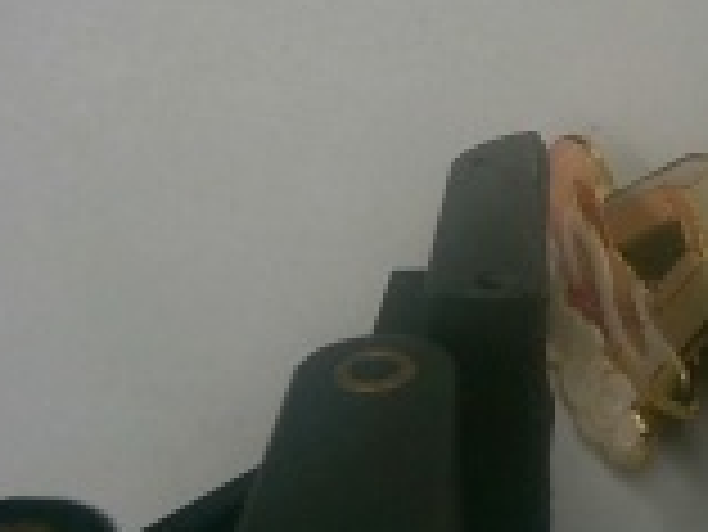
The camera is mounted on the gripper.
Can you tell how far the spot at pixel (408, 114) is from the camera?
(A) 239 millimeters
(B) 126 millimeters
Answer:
(B) 126 millimeters
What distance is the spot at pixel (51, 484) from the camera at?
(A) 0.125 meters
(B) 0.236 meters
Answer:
(A) 0.125 meters
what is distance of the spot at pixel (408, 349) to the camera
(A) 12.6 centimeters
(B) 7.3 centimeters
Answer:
(B) 7.3 centimeters
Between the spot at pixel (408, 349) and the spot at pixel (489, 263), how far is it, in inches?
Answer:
0.4 inches.
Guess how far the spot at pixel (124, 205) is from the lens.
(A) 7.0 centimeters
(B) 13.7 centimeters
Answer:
(B) 13.7 centimeters
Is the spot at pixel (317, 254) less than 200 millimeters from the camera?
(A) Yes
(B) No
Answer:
(A) Yes
